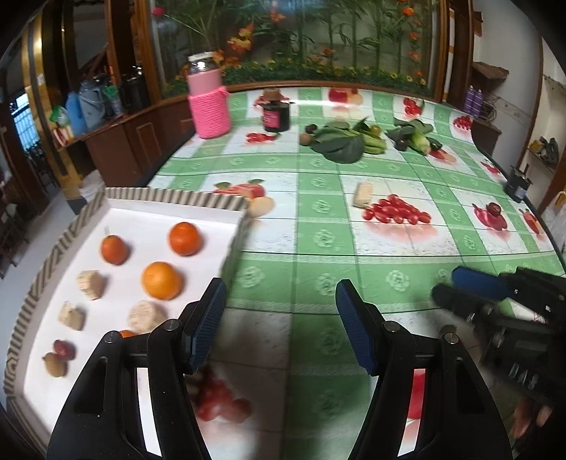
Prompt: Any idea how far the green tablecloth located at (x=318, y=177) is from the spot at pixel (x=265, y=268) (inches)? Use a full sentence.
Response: A straight line from the green tablecloth located at (x=318, y=177) to the spot at pixel (x=265, y=268) would be 6.2 in long.

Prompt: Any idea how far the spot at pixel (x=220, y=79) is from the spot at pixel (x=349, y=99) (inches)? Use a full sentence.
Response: A straight line from the spot at pixel (x=220, y=79) to the spot at pixel (x=349, y=99) would be 12.7 in long.

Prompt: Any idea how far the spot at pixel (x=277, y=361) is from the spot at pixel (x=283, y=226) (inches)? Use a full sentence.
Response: A straight line from the spot at pixel (x=277, y=361) to the spot at pixel (x=283, y=226) would be 5.3 in long.

